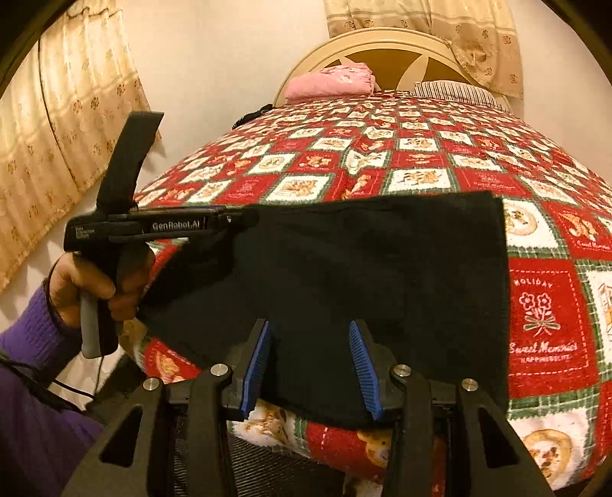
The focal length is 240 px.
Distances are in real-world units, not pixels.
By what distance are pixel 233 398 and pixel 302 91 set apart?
1628 mm

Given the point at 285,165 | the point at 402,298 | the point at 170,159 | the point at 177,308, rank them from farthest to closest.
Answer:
the point at 170,159, the point at 285,165, the point at 177,308, the point at 402,298

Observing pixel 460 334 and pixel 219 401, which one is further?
pixel 460 334

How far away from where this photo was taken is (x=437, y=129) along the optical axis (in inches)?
18.23

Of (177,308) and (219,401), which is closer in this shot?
(219,401)

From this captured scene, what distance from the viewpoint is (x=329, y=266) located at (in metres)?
0.145

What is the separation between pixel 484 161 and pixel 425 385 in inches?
15.27

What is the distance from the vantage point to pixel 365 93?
1.115m

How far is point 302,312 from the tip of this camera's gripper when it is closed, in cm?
1.1

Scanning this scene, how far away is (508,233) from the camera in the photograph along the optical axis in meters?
0.135

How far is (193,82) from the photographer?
4.473ft

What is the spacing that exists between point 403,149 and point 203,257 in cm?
37.1

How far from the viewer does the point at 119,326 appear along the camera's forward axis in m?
0.157

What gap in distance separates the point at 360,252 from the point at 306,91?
1.523 metres

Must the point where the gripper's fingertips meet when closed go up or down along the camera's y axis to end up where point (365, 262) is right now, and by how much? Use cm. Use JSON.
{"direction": "up", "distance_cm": 3.7}

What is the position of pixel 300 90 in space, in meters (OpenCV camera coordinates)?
(-0.055, -1.113, 1.221)

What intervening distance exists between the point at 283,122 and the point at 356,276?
90.7cm

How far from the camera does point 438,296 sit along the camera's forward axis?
4.18 inches

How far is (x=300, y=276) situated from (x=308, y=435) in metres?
0.098

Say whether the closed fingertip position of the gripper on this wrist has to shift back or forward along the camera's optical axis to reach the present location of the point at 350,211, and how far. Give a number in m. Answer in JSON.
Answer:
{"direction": "forward", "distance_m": 0.033}

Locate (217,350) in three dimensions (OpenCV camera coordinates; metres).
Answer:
(-0.060, 0.058, 0.141)

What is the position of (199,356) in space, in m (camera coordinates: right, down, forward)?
(-0.078, 0.066, 0.144)

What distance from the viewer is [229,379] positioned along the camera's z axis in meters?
0.069

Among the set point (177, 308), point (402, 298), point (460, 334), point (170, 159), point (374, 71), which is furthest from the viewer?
point (170, 159)

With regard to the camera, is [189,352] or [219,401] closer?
[219,401]

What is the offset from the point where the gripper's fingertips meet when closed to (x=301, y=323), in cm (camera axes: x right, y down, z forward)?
(-0.5, -0.2, 0.3)

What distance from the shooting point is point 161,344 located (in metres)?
0.173
